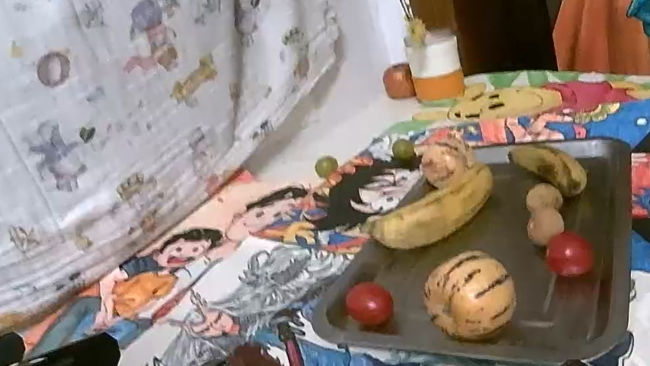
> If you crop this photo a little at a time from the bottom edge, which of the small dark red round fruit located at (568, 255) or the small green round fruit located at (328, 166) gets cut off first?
The small dark red round fruit.
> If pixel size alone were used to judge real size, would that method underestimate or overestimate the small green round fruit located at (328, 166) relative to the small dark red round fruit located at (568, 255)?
Underestimate.
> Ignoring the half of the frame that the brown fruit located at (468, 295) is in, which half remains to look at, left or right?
Left.
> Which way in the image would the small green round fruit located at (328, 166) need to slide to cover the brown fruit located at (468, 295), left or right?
Right.
